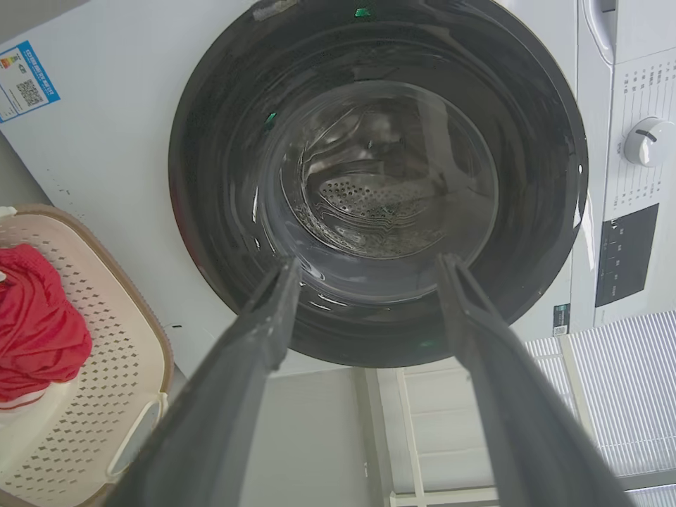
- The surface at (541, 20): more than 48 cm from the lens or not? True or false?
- False.
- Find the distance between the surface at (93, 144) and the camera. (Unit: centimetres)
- 46.7 cm.
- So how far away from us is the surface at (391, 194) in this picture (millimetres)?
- 494 mm.
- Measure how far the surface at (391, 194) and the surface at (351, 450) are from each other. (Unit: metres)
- 1.359 m.
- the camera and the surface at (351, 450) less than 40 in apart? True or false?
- False.
